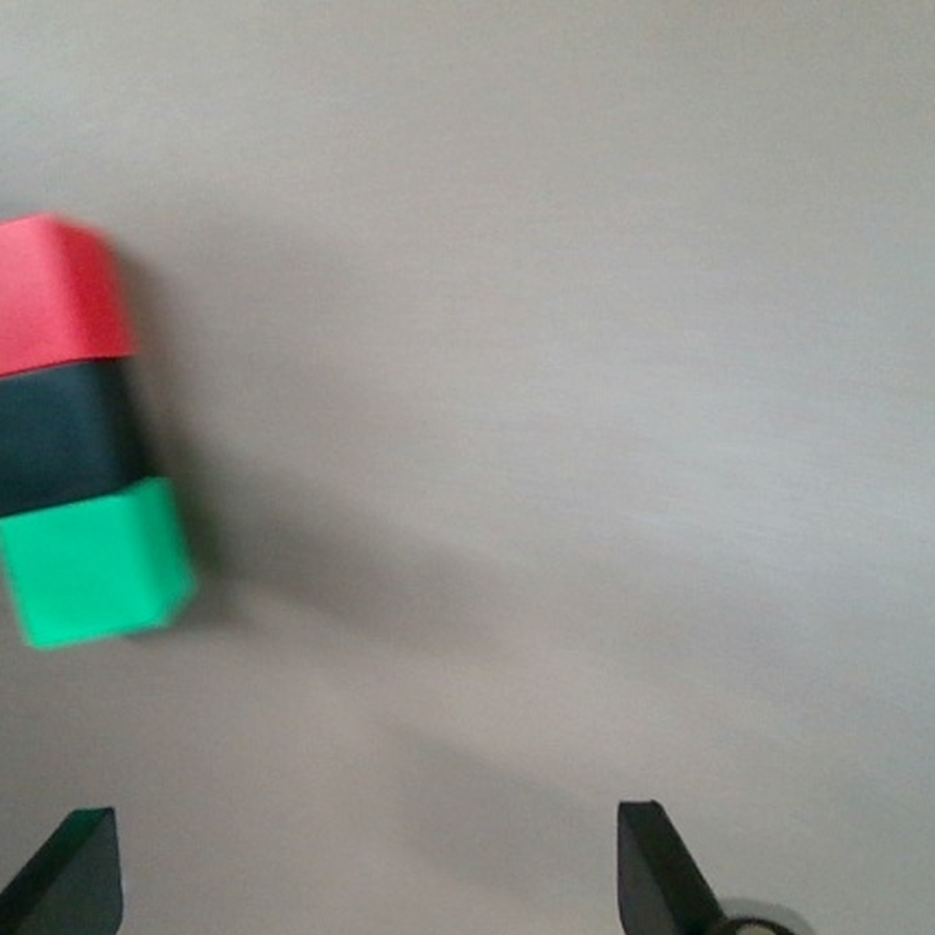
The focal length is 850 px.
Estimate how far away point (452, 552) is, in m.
0.26
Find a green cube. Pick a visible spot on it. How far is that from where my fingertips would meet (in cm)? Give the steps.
Where the fingertips would meet: pixel (370, 819), depth ≈ 16.4 cm
Green cube: pixel (97, 568), depth ≈ 22.0 cm
Ahead = object depth − fingertip depth = 22.0 − 16.4 = 5.6 cm
Right of the fingertips ≈ -7.5 cm
Down from the fingertips ≈ -4.5 cm
Distance = √(ahead² + right² + down²) = √(5.6² + (-7.5)² + (-4.5)²) = 10.4 cm
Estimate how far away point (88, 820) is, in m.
0.14
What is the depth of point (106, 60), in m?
0.23
